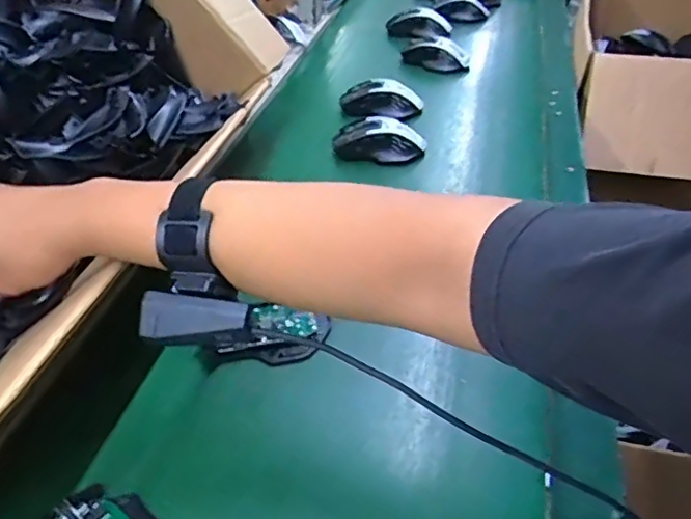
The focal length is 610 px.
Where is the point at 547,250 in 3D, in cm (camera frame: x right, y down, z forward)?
(9.5, -0.4, 28.8)

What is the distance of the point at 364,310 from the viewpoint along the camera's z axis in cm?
37.1

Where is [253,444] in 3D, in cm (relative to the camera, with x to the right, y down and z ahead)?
(-6.9, 14.0, 45.9)

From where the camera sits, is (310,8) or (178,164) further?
(310,8)

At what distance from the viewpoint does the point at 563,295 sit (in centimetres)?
27.4

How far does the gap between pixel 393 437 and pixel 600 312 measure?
0.24 meters

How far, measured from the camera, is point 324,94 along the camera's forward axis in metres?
1.03

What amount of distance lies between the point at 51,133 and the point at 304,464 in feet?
1.26

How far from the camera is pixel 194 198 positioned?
1.304 ft

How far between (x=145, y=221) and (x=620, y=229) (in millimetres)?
276

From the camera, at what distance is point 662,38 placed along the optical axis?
1263mm

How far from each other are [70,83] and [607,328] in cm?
53.8

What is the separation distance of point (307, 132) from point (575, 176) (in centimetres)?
40.4

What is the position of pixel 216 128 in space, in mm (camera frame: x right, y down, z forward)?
(-126, -128, 596)

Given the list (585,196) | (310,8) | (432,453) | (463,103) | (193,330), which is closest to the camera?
(193,330)

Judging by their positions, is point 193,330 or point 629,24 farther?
point 629,24

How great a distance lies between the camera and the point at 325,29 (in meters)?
1.19

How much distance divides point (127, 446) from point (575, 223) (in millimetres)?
360

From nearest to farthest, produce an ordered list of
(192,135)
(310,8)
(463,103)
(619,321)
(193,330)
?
(619,321) → (193,330) → (192,135) → (463,103) → (310,8)

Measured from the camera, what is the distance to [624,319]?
0.841 feet

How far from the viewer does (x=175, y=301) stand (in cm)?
38.4

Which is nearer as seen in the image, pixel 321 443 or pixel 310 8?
pixel 321 443

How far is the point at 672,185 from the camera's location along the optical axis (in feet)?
2.73
